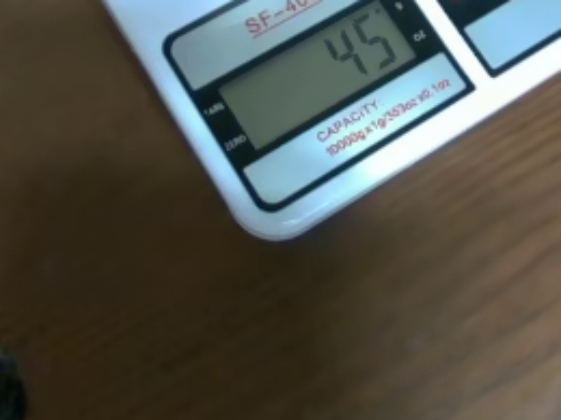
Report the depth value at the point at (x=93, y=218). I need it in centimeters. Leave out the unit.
19.7
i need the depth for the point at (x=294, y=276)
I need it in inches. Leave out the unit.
7.5
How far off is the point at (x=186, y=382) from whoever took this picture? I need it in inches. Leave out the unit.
7.3
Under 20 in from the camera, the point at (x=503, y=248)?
Yep.
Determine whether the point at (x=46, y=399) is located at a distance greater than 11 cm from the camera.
Yep.
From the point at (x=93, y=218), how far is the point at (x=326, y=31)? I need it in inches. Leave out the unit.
3.2
